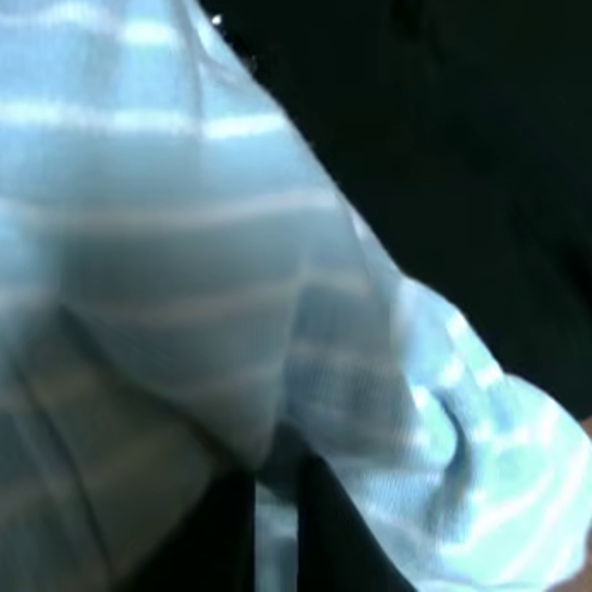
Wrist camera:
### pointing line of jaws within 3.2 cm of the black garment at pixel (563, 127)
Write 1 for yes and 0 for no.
0

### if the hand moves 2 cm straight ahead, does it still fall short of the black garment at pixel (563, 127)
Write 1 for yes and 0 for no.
1

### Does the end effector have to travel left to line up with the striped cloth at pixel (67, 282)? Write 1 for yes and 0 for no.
1

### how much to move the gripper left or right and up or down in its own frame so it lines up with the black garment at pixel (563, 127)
right 6.0 cm / up 5.1 cm

